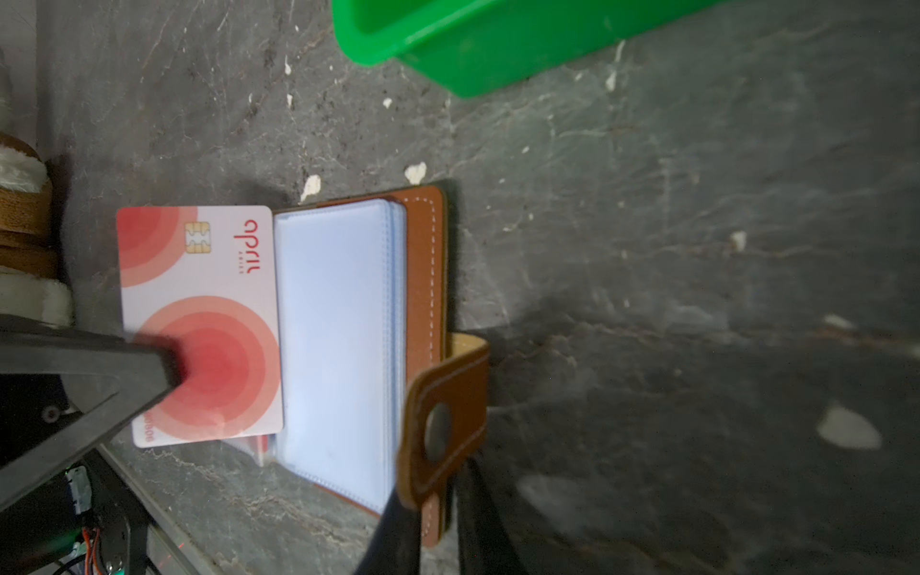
Q1. Which way along the image's horizontal axis does the red-orange circle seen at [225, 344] need to go to meet the small green plastic tray seen at [477, 44]? Reply with left or right.
A1. right

Q2. To be placed on the red-orange circle, does the small green plastic tray seen at [477, 44] have to go down or up in the frame?
A2. down

